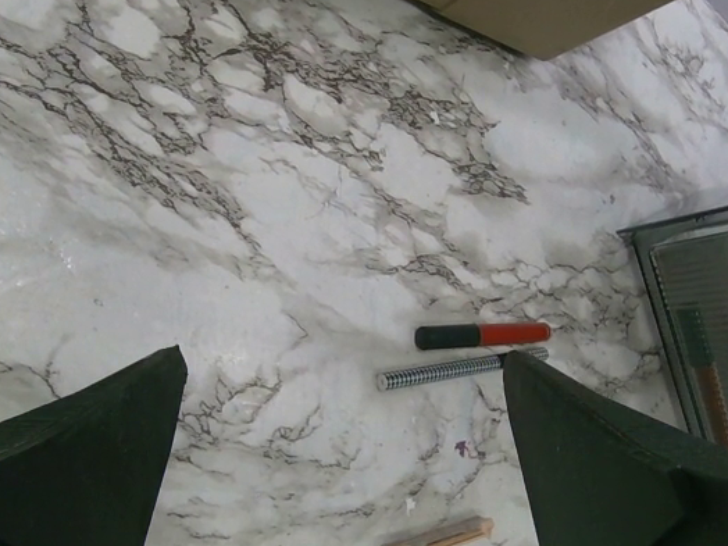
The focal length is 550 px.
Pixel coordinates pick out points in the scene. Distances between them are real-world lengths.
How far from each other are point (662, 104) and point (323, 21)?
14.12 inches

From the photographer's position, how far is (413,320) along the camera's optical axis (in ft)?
0.992

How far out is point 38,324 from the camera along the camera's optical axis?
0.203 m

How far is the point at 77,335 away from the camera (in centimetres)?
20.9

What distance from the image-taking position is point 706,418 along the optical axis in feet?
1.139

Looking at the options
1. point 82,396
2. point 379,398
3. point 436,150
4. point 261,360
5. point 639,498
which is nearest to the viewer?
point 639,498

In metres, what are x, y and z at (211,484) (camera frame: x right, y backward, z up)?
(-0.065, -0.229, -0.090)

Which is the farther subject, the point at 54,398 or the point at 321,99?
the point at 321,99

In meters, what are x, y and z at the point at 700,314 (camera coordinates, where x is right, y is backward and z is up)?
(0.207, -0.329, -0.026)

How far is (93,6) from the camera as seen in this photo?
0.759 ft

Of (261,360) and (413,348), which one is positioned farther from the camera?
(413,348)

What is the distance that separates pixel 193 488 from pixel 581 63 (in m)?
0.411

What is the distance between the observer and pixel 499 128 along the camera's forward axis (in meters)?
0.366

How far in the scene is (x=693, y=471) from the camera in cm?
6.6

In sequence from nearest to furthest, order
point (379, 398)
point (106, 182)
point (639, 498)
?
point (639, 498) → point (106, 182) → point (379, 398)

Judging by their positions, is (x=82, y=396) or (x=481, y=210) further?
(x=481, y=210)

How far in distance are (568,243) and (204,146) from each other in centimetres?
26.4

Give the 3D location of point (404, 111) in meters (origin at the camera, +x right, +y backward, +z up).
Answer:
(0.024, -0.321, 0.094)

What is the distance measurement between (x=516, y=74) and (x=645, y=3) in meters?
0.090

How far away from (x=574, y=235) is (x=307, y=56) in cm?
22.9

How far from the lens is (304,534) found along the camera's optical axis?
249mm

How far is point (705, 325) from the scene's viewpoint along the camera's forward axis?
0.329 m

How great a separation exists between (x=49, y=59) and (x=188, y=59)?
57 millimetres
